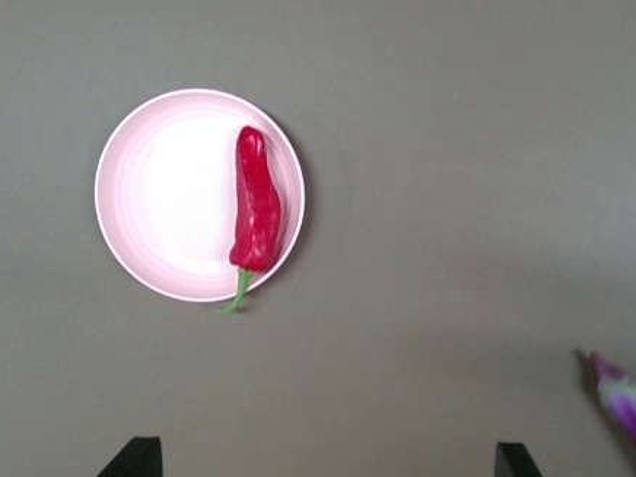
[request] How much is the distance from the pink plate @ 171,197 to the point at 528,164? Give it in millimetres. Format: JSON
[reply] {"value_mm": 349}
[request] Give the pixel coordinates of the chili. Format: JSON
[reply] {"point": [254, 203]}
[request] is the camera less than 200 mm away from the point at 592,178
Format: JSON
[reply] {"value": false}
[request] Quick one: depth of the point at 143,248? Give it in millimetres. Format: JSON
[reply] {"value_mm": 567}
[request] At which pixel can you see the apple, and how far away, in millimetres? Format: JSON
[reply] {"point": null, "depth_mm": null}
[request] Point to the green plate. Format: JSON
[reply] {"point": null}
